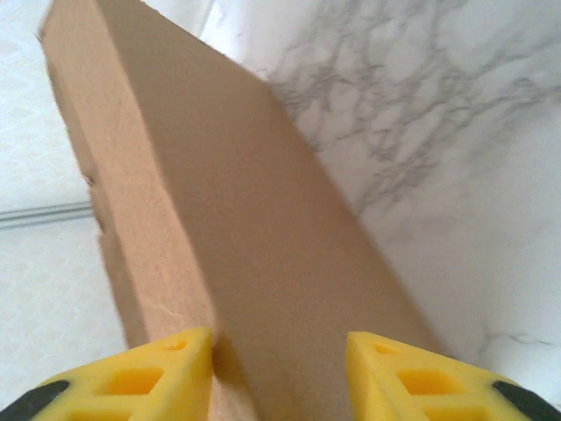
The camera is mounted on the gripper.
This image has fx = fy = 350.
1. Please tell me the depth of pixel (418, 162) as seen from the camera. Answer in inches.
approximately 7.5 inches
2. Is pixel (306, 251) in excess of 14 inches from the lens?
no
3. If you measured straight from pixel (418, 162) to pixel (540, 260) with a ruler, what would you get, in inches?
approximately 2.9 inches
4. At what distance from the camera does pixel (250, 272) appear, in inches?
approximately 4.6 inches
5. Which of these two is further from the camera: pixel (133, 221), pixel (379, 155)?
pixel (379, 155)
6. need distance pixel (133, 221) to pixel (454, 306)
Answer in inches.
approximately 6.6 inches
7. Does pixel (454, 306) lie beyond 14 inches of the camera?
no
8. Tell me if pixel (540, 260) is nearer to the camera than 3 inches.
no
